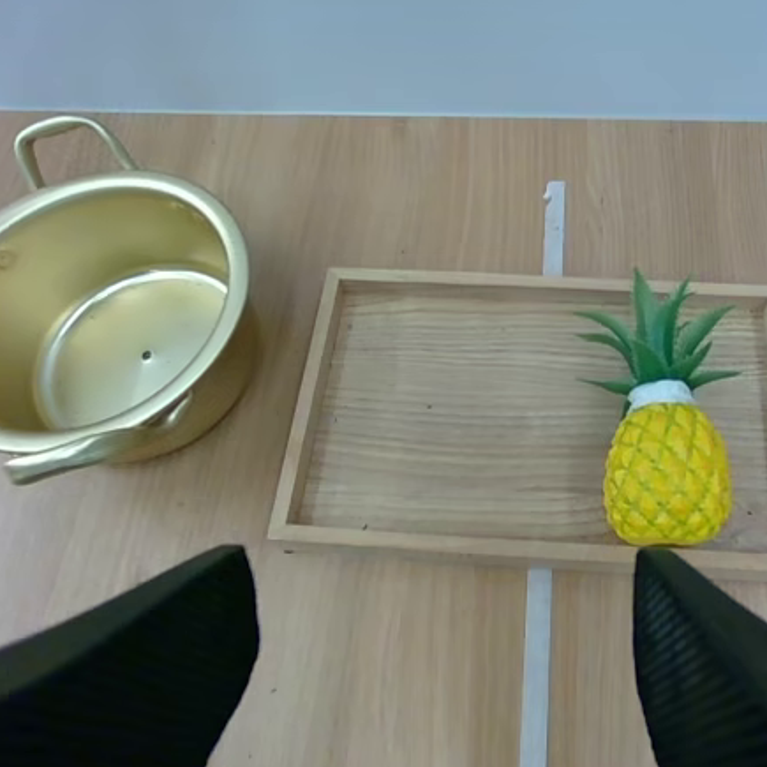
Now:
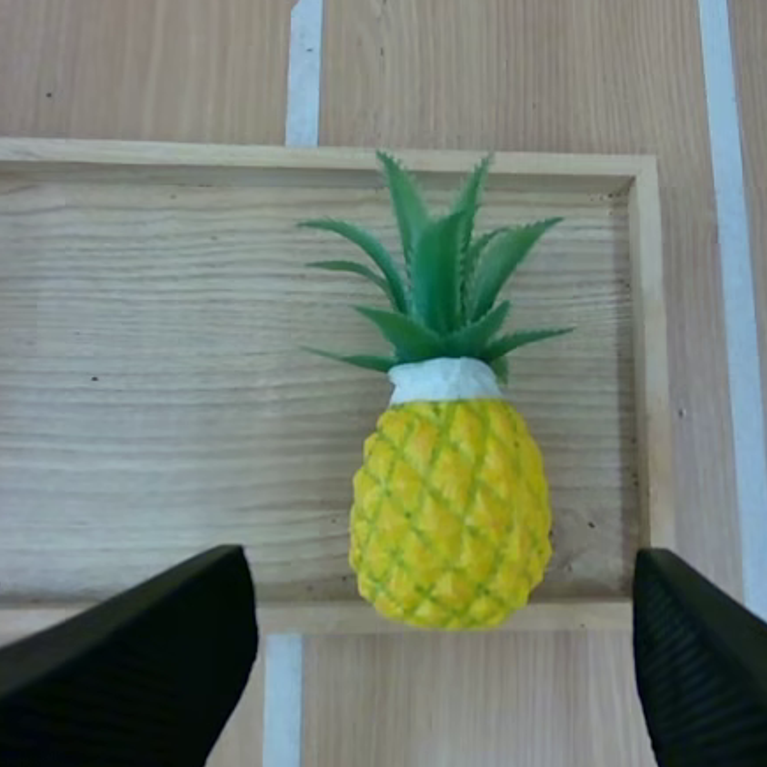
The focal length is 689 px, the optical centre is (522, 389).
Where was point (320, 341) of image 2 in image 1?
[568, 391]
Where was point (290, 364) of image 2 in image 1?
[549, 403]
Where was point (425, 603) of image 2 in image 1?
[662, 514]
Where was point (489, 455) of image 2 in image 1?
[699, 431]
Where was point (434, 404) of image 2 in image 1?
[663, 404]
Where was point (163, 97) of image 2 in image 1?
[470, 253]
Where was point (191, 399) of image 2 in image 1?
[487, 422]
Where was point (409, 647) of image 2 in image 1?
[624, 592]
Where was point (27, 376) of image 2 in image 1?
[389, 404]
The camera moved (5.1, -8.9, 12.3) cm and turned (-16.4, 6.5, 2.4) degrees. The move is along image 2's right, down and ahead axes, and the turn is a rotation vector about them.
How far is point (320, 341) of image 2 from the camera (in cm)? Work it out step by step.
Match in image 1: (568, 391)
Lens distortion: small
Without the rotation = (568, 391) rotated by (16.4, -6.5, -2.4) degrees = (485, 188)
Disparity in x = 485 - 320 = 165 px
Pixels from centre = 485 - 522 = -37 px
Depth = (focal length * move right - pixels from centre * move ahead) / disparity = (689 * 5.1 - (-37) * 12.3) / 165 = (3513.9 - (-455.1)) / 165 = 3969 / 165 = 24.1 cm
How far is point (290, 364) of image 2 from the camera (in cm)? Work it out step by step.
Match in image 1: (549, 403)
Lens distortion: small
Without the rotation = (549, 403) rotated by (16.4, -6.5, -2.4) degrees = (466, 201)
Disparity in x = 466 - 290 = 176 px
Pixels from centre = 466 - 522 = -56 px
Depth = (focal length * move right - pixels from centre * move ahead) / disparity = (689 * 5.1 - (-56) * 12.3) / 176 = (3513.9 - (-688.8)) / 176 = 4202.7 / 176 = 23.9 cm
